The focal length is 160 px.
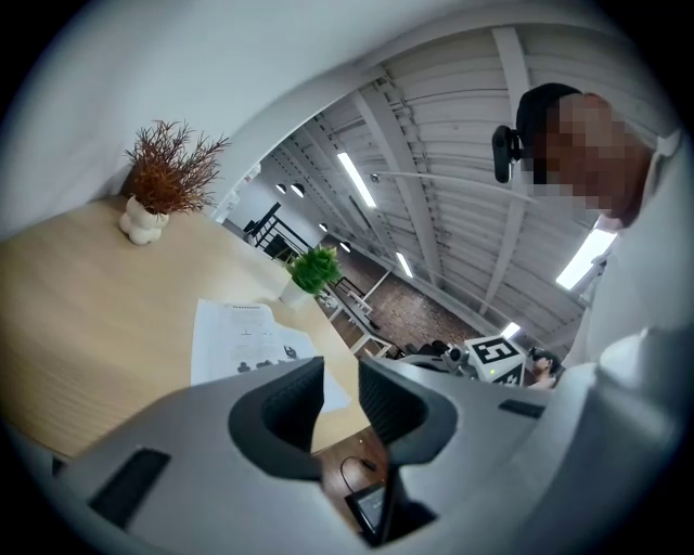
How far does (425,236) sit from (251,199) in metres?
5.018

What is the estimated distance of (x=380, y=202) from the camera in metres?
3.757

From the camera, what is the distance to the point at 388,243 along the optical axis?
15.113 feet

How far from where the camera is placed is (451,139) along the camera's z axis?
137.3 centimetres

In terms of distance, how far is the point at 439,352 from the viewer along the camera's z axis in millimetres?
2156

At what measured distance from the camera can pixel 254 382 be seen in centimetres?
6.6

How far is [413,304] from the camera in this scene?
4.238 metres

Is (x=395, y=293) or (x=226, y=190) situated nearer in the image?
(x=226, y=190)

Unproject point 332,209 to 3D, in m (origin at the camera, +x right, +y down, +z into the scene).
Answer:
(-0.456, -2.191, 5.098)

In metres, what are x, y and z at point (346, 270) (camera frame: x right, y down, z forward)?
(0.003, -0.189, 4.919)

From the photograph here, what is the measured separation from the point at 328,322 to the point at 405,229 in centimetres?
370.9

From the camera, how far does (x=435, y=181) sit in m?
2.119

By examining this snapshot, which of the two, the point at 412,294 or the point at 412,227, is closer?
the point at 412,227

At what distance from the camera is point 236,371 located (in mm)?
207

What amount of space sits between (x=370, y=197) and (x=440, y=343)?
109.58 inches

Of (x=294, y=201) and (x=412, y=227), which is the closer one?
(x=412, y=227)

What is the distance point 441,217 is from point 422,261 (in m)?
1.610
